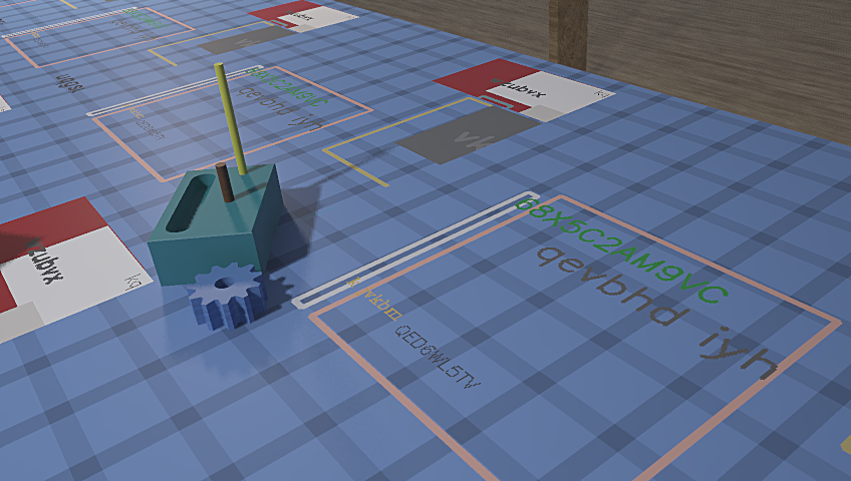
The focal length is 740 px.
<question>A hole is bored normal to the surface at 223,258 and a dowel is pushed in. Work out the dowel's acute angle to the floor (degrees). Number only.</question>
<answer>0</answer>
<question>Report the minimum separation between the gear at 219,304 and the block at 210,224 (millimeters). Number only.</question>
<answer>6</answer>
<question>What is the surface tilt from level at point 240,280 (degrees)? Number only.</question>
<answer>1</answer>
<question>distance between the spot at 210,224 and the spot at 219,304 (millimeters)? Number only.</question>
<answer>46</answer>
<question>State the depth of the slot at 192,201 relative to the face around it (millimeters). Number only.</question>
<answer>8</answer>
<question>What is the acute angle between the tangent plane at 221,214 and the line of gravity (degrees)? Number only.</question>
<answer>90</answer>
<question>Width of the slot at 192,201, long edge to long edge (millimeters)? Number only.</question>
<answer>12</answer>
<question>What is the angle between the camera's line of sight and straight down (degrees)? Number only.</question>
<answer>59</answer>
